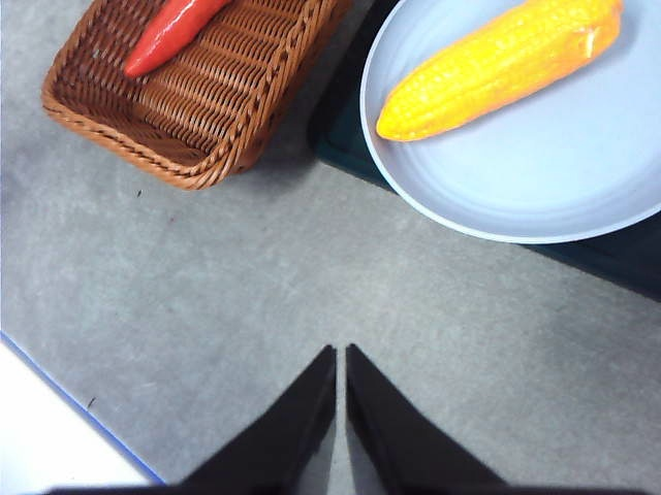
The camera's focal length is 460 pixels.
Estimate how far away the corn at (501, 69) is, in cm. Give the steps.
Physical span: about 4.3 cm
Endpoints: (480, 27), (516, 100)
Apparent span = sqrt((516 - 480)^2 + (100 - 27)^2) = 81 px
Distance = focal length * physical span / apparent span = 460 * 4.3 / 81 = 24.4 cm
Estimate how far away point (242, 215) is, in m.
0.326
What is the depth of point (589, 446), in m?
0.223
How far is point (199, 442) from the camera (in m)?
0.291
